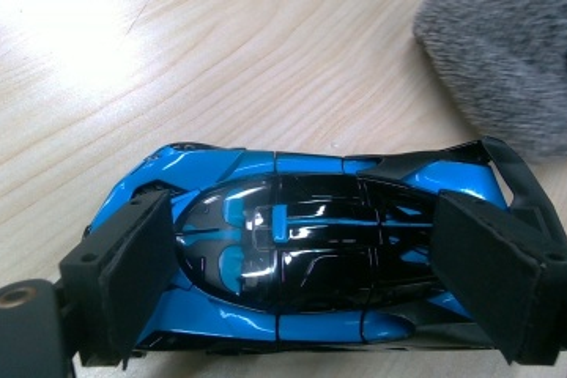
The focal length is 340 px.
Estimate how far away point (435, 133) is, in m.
0.16
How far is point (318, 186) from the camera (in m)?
0.11
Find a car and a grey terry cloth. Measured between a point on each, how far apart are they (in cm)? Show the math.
Car: pixel (304, 276), depth ~ 9.4 cm
Grey terry cloth: pixel (498, 43), depth ~ 14.7 cm
Gap across the image ~ 12.5 cm
Depth gap = 14.7 - 9.4 = 5.3 cm
Distance = sqrt(gap across the image**2 + depth gap**2) = sqrt(12.5**2 + 5.3**2) = 13.6 cm
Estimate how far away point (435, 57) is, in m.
0.16
